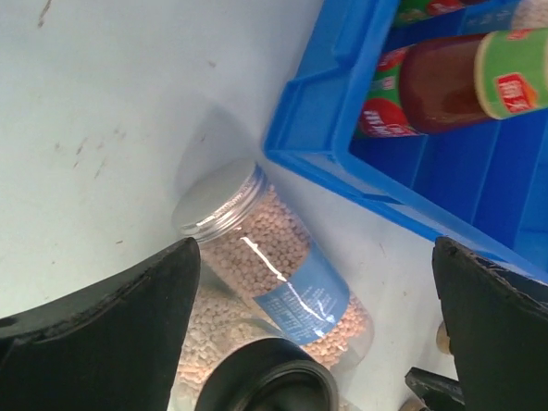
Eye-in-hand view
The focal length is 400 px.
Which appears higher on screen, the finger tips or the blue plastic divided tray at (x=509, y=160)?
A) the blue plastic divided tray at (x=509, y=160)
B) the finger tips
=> A
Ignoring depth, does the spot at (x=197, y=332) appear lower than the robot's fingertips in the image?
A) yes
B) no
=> A
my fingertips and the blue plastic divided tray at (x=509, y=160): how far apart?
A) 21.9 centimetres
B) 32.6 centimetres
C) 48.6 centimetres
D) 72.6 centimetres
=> B
